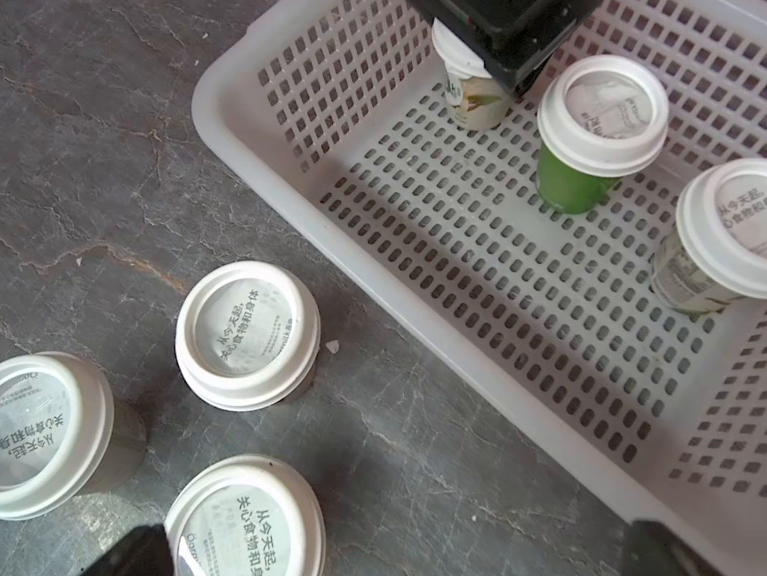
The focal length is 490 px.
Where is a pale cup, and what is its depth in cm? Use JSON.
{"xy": [755, 228], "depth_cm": 25.8}
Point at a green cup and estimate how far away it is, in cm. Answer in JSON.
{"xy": [600, 114], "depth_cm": 28.5}
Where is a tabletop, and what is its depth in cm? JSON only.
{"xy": [3, 152], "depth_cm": 38.3}
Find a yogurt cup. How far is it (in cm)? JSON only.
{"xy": [472, 103], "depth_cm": 33.8}
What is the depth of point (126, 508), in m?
0.284
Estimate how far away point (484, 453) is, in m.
0.289
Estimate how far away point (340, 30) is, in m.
0.313
